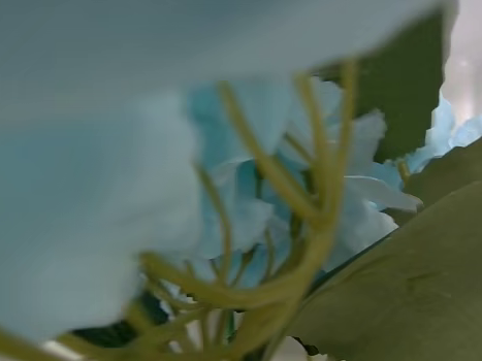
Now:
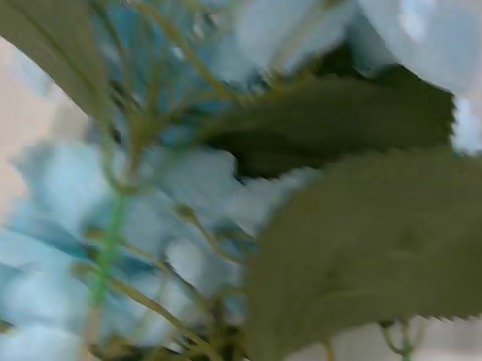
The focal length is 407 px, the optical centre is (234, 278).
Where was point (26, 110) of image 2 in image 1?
out of view
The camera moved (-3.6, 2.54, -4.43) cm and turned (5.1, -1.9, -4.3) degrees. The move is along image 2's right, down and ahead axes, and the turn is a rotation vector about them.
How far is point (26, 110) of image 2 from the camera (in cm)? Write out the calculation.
Match in image 1: out of view, so can't triangulate
Estimated depth ≈ 31.4 cm
